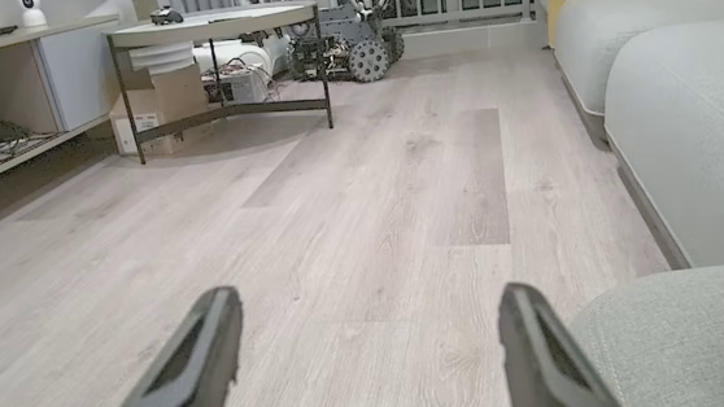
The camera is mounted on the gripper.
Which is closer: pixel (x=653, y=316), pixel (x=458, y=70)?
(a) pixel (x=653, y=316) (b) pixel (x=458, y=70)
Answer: a
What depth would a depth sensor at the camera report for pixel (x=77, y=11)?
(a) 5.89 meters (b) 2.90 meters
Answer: b
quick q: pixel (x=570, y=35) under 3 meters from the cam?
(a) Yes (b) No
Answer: a
